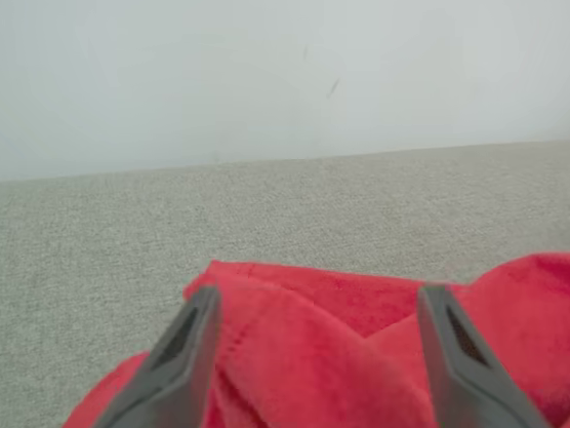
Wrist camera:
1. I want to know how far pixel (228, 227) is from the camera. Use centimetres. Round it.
The depth is 26 centimetres.
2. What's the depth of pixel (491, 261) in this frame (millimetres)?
Close to 255 millimetres.
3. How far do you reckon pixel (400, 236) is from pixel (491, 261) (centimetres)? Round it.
Around 5 centimetres, point to point.
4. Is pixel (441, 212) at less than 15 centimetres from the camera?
No
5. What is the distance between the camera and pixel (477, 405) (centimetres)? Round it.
I'd say 7 centimetres.
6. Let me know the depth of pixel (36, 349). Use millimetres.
I'd estimate 182 millimetres.
